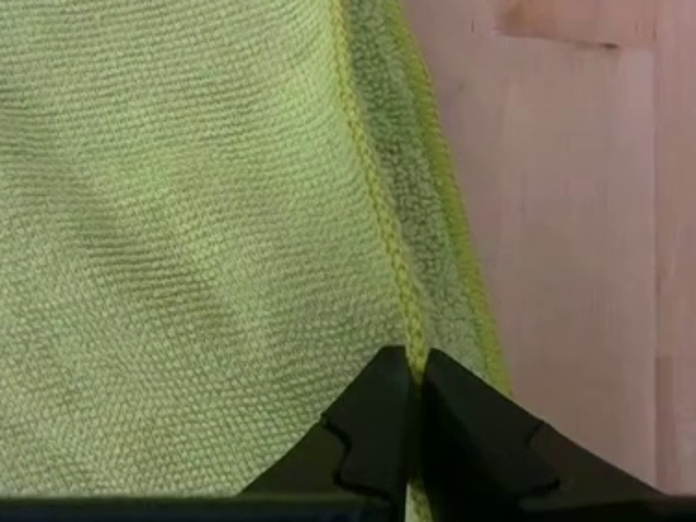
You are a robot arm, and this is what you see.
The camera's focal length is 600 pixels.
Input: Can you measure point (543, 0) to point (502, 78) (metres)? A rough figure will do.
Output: around 0.02 m
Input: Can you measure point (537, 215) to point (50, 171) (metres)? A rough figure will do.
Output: around 0.11 m
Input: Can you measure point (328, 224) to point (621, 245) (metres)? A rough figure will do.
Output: around 0.08 m
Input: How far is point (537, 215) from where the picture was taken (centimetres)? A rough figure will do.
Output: around 14 cm
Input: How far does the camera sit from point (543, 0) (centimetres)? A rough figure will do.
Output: around 15 cm
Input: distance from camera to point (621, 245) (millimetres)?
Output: around 147 mm
